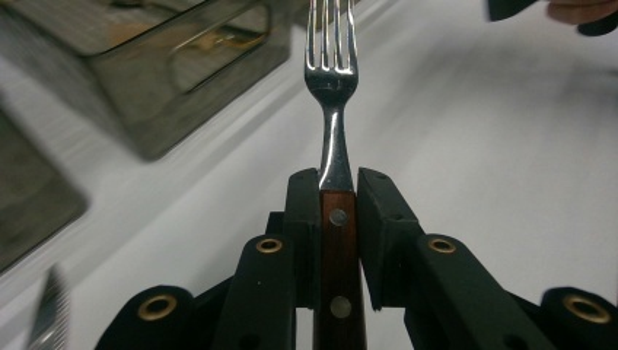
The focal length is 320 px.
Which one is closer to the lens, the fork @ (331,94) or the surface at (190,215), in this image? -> The fork @ (331,94).
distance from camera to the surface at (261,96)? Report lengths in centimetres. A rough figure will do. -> About 24 cm.
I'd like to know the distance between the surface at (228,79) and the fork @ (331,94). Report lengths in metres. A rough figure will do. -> About 0.11 m.
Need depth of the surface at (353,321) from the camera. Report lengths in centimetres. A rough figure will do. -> About 8 cm.
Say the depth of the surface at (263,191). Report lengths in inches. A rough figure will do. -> About 8 in.
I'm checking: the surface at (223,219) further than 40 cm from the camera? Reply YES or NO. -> NO.
